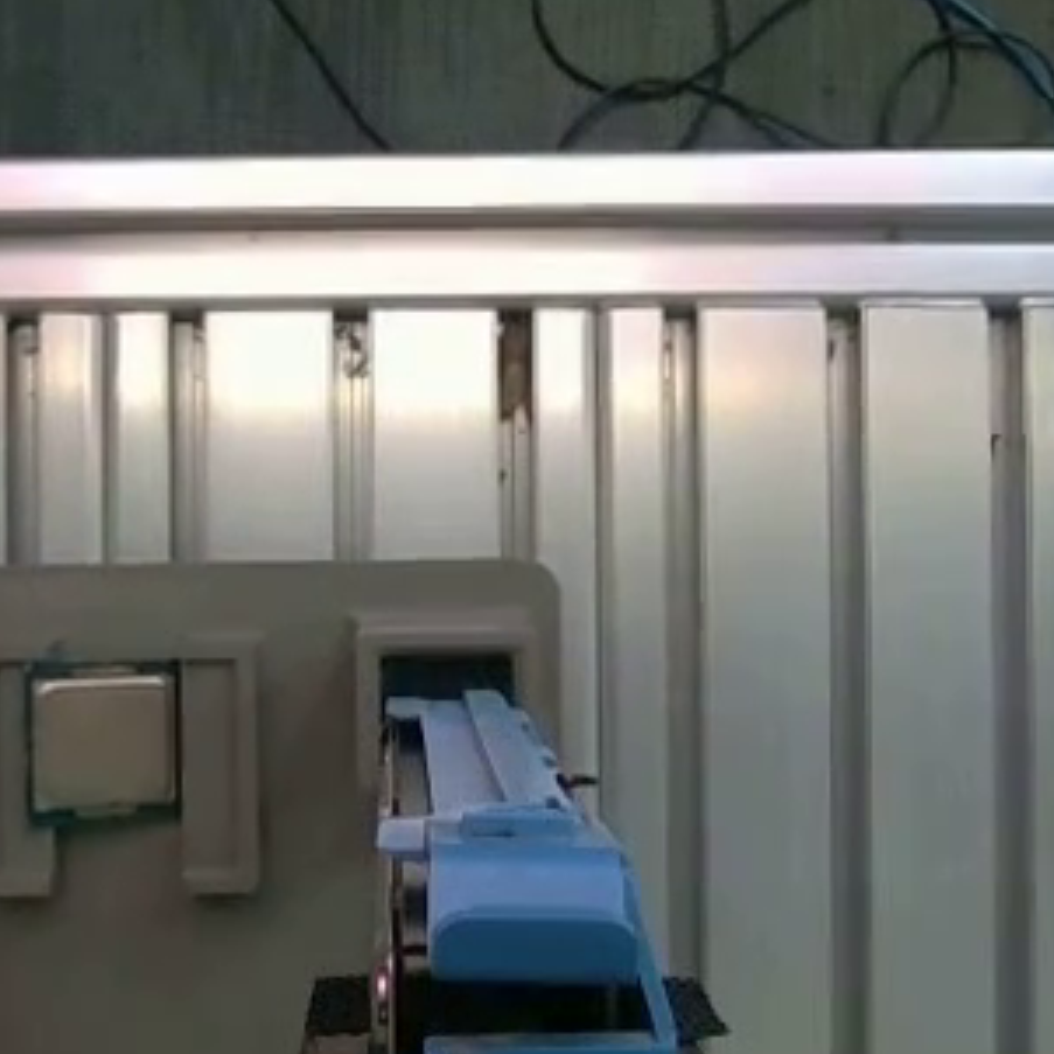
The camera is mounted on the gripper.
How wide does the hand have to open to take the processor chip at [106, 747]?

1.3 inches

Camera-to-processor chip at [106, 747] range?

12.6 inches

Estimate how far from the lens the disk at [512, 915] is.

5.0 inches

